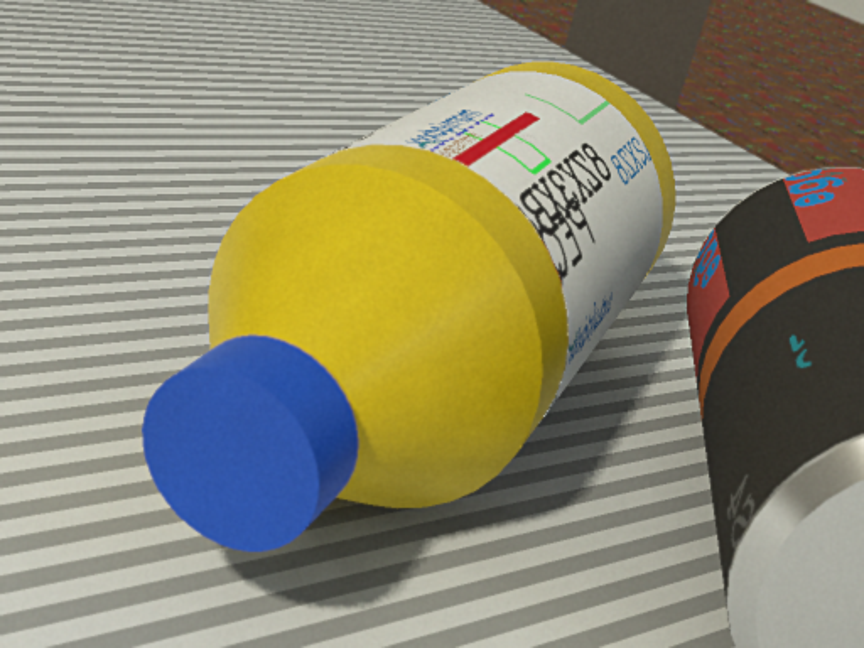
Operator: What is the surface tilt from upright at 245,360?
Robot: 81°
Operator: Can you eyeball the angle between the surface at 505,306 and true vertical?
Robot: 32°
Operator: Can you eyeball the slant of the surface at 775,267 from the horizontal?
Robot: 53°
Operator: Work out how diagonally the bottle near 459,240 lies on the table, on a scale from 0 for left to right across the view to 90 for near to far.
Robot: 67°
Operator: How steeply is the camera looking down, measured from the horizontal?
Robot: 27°
